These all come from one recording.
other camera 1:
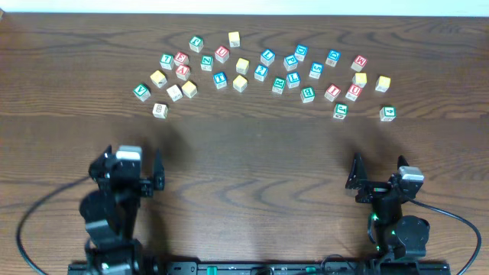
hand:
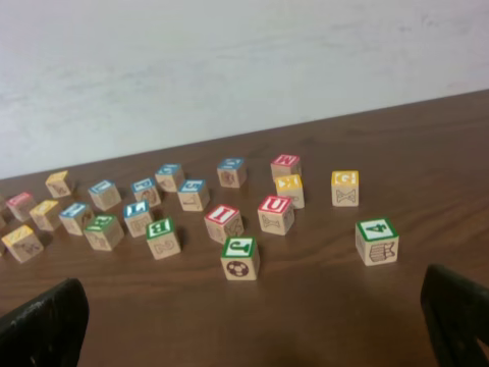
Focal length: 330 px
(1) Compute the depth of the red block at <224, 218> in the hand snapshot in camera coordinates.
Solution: 0.359 m
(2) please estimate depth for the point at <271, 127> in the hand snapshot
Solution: 0.618 m
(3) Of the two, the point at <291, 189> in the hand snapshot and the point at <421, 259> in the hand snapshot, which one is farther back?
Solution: the point at <291, 189> in the hand snapshot
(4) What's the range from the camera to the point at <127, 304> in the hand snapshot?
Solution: 0.323 m
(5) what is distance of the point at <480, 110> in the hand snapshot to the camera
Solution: 0.528 m
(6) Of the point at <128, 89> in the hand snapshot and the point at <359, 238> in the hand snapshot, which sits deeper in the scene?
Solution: the point at <128, 89> in the hand snapshot
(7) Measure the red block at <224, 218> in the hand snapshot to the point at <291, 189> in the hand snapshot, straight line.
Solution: 0.087 m
